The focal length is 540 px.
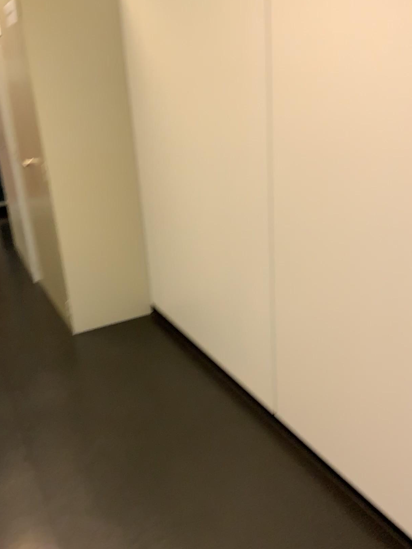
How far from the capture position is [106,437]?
227cm

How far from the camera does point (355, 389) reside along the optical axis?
1742 millimetres

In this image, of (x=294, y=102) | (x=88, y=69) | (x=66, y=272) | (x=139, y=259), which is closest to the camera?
(x=294, y=102)

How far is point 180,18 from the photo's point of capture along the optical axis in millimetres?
2249

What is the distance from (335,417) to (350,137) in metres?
0.95

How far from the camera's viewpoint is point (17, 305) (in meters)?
3.62

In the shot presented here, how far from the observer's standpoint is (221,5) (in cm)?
195

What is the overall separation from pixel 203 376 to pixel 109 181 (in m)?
1.20

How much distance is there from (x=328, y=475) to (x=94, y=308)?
5.71 ft

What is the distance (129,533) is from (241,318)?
97cm

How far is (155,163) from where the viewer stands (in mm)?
2837

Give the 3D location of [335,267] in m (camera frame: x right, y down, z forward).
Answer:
(0.41, -0.02, 1.70)

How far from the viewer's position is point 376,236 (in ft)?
4.93

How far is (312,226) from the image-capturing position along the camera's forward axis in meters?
1.76

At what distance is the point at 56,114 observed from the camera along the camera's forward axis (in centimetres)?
279

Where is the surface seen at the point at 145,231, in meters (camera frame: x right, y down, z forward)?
(-0.36, -0.25, 3.18)

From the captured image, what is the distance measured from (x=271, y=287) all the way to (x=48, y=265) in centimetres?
186

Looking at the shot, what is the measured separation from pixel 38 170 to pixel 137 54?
965mm

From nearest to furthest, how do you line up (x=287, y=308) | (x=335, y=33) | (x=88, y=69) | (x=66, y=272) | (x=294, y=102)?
(x=335, y=33)
(x=294, y=102)
(x=287, y=308)
(x=88, y=69)
(x=66, y=272)

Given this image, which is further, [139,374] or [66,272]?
[66,272]

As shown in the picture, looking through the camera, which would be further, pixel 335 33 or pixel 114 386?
pixel 114 386

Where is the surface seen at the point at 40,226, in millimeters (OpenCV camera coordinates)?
(-1070, -309, 3496)

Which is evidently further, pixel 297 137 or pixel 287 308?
pixel 287 308
